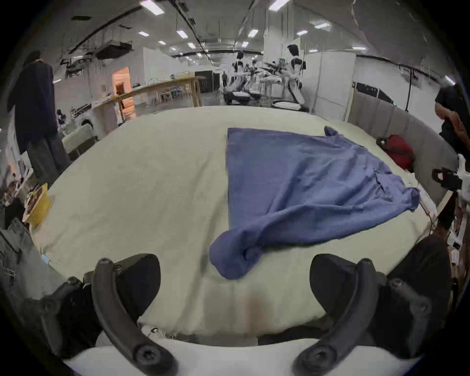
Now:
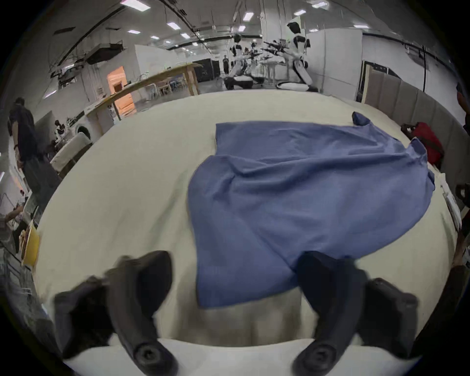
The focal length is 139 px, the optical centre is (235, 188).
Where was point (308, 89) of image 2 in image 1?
[300, 108]
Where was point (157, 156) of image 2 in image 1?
[186, 143]
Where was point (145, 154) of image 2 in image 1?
[174, 141]
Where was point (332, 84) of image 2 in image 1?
[322, 105]
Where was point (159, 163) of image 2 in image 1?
[190, 147]
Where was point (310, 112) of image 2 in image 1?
[291, 127]
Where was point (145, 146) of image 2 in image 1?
[172, 137]
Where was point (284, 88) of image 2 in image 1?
[278, 106]
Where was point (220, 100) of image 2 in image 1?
[225, 112]
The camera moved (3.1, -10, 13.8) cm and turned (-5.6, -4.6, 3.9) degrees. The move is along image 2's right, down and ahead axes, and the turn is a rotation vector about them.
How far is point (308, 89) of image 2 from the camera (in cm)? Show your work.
In image 1: (300, 108)
Lens distortion: too large to triangulate
Depth ≈ 167.0 cm
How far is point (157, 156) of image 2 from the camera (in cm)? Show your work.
In image 1: (186, 143)
Lens distortion: too large to triangulate
Depth ≈ 24.9 cm
